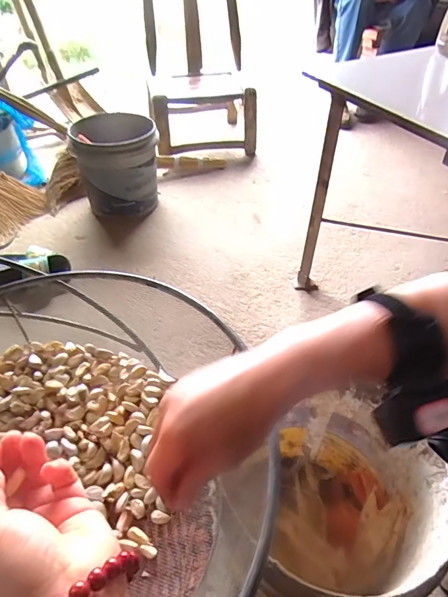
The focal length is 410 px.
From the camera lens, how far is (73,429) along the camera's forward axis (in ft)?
1.55

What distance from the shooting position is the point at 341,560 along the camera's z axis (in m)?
0.58

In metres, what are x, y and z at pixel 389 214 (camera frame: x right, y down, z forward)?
(0.591, -0.301, 1.452)

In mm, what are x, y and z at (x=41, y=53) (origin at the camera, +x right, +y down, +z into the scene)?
(-733, -984, 1621)

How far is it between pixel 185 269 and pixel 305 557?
77.7 cm

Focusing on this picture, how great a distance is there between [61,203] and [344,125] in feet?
4.25

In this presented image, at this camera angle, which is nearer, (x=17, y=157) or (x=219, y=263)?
(x=219, y=263)

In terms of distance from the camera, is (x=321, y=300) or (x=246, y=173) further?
(x=246, y=173)

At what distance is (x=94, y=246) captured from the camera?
1260mm

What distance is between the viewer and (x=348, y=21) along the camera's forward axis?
1.77 m

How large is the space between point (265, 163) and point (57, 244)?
842 mm

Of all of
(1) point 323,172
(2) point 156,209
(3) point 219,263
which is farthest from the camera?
(2) point 156,209

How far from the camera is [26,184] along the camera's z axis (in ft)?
4.65

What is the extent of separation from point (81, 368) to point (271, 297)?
0.69 metres

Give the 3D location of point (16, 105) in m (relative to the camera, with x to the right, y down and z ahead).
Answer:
(-0.708, -0.660, 1.390)

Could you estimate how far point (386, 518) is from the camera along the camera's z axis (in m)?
0.58

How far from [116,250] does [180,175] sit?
499mm

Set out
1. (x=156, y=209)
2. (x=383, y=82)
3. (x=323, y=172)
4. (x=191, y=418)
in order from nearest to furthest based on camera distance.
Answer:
(x=191, y=418) < (x=323, y=172) < (x=383, y=82) < (x=156, y=209)

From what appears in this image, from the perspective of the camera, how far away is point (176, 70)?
1665 millimetres

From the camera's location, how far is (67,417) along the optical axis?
1.587ft

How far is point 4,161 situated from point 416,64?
1.28 m

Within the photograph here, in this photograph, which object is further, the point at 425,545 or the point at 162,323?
the point at 162,323

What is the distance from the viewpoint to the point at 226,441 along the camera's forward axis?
0.28m
